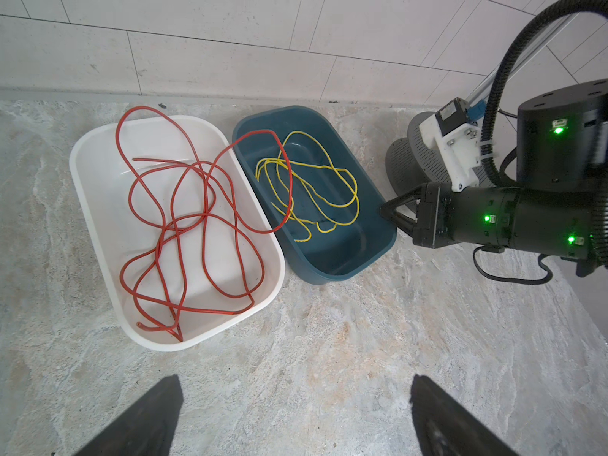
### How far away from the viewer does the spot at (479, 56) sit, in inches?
24 in

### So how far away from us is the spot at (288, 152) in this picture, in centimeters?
43 cm

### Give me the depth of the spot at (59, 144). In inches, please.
13 in

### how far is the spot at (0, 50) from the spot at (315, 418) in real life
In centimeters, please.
56 cm

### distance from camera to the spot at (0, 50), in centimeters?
31 cm

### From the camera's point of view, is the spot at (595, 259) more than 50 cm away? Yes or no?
no

